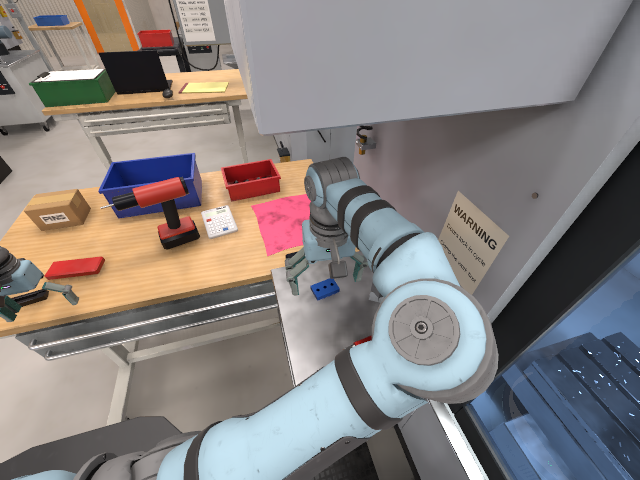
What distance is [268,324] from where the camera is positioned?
1.62 meters

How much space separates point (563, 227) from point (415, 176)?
11.80 inches

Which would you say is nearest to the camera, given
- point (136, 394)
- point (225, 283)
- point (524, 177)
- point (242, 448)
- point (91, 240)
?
point (242, 448)

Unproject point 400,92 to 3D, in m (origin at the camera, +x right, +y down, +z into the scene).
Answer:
(0.068, -0.124, 0.241)

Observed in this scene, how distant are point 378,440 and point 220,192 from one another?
1367mm

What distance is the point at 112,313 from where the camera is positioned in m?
0.82

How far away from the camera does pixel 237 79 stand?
2121mm

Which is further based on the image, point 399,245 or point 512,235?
point 512,235

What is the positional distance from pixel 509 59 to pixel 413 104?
0.296 ft

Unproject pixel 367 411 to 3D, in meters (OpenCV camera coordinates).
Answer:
(0.034, 0.125, 0.208)

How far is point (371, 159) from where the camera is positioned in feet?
2.64

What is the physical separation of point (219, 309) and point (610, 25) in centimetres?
97.3

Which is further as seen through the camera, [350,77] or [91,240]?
[91,240]

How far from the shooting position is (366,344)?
0.23 meters

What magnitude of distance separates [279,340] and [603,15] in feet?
5.82

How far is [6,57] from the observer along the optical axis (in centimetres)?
355.7

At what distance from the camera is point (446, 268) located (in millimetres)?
242

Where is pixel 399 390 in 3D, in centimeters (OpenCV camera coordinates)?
(5.7, 10.8, 20.6)

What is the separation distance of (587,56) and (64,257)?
49.43 inches

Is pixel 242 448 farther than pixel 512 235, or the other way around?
pixel 512 235

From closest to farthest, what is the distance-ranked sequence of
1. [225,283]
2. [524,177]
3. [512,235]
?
[524,177], [512,235], [225,283]

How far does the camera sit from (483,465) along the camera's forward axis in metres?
0.63

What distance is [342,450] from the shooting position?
0.736ft
